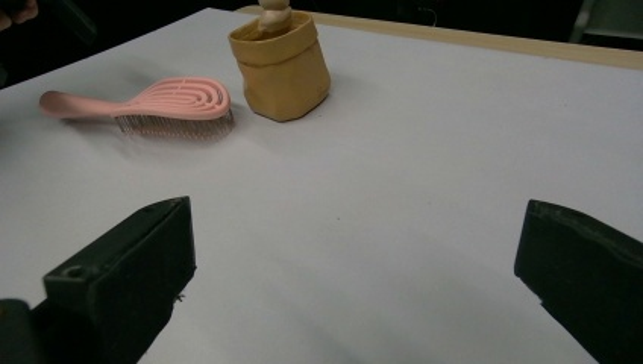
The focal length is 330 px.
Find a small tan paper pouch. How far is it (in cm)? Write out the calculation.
Location: (279, 59)
Edges: (273, 35), (296, 117)
Span in pixels = sqrt((296 - 273)^2 + (117 - 35)^2) = 85 px
True span ≈ 7.5 cm
Distance = focal length * true span / span in pixels = 330 * 7.5 / 85 = 29.1 cm
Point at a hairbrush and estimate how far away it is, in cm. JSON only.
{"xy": [179, 108], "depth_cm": 29.8}
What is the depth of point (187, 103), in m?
0.30
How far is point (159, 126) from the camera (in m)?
0.33
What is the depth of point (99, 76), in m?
0.47
